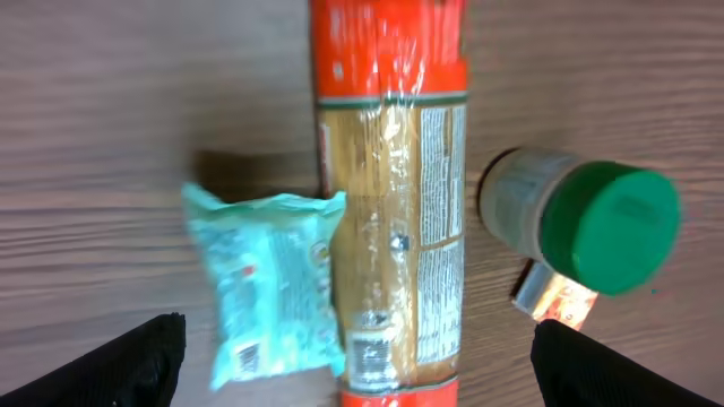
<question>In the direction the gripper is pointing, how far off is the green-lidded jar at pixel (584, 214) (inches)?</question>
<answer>3.2 in</answer>
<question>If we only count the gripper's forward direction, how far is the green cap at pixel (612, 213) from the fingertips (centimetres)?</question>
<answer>8.3 cm</answer>
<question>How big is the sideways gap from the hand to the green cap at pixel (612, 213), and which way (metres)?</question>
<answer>right 0.119 m</answer>
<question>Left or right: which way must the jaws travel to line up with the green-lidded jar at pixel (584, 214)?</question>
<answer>right</answer>
